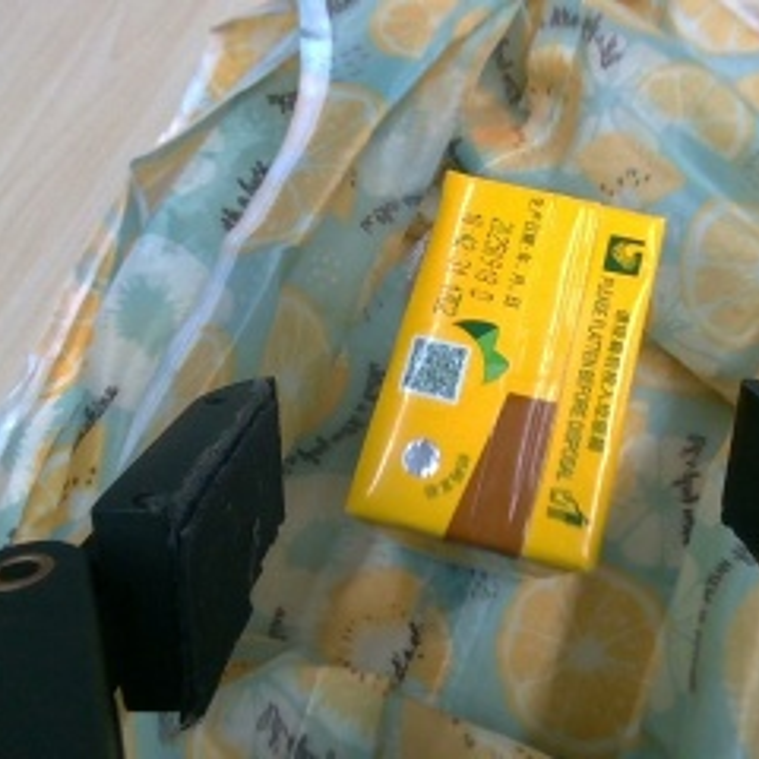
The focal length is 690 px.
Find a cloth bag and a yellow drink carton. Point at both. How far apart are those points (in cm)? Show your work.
Cloth bag: pixel (656, 105), depth: about 18.8 cm
Yellow drink carton: pixel (488, 450), depth: about 10.8 cm
Difference across the image: about 10.0 cm
Depth difference = 18.8 - 10.8 = 8.0 cm
Straight-line distance = sqrt(difference across the image^2 + depth difference^2) = sqrt(10.0^2 + 8.0^2) = 12.8 cm
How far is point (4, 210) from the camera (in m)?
0.248
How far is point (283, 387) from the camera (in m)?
0.171
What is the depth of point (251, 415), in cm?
8.8
